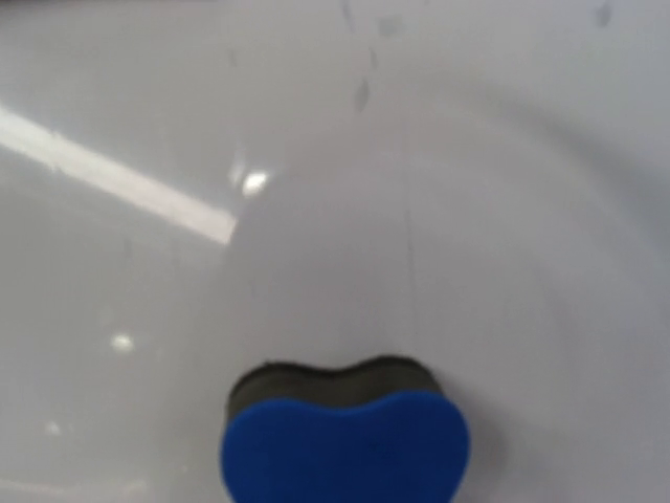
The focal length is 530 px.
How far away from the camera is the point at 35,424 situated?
10.1 centimetres

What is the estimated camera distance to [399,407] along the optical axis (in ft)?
0.255

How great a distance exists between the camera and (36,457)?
0.333 ft

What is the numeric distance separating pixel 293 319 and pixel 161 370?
0.094 feet

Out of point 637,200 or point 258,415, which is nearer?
point 258,415

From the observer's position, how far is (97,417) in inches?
4.03

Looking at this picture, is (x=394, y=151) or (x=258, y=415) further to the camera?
(x=394, y=151)

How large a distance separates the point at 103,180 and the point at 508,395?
0.310 ft

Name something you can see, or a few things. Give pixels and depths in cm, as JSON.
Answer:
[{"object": "board", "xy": [420, 211], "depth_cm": 10.4}]

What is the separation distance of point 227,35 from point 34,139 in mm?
46

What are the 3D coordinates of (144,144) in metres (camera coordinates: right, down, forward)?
(-0.037, -0.022, 0.104)

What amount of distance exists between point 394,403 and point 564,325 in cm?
5.0

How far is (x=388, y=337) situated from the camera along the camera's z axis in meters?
0.104

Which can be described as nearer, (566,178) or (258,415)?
(258,415)

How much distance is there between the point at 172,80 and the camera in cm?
10.4

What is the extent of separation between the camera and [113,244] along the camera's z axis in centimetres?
10.2

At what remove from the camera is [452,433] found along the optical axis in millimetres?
79

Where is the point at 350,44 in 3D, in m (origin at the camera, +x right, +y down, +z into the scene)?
(0.004, -0.042, 0.105)
